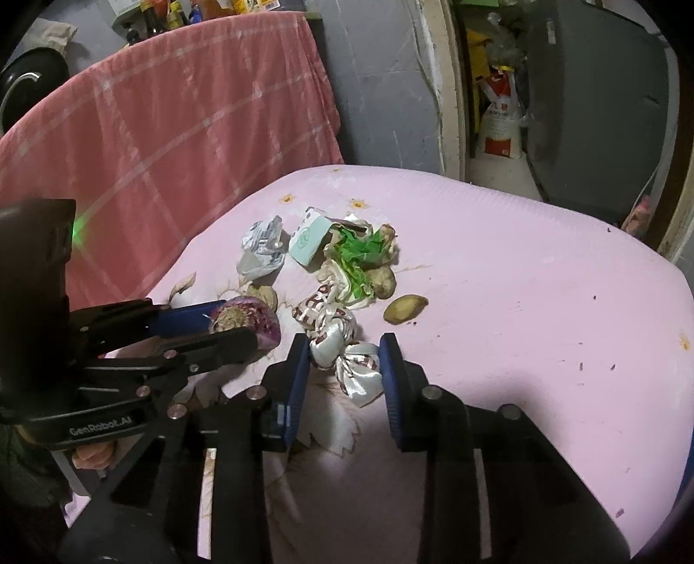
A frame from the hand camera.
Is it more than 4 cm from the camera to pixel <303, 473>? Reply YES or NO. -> YES
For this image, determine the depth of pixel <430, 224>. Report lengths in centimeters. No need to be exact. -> 17
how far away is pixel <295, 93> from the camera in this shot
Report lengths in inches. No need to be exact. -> 14
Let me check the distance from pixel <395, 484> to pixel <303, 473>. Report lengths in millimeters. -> 36
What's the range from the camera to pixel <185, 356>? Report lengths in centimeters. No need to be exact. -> 11
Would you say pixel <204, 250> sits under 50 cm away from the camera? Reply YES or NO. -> YES
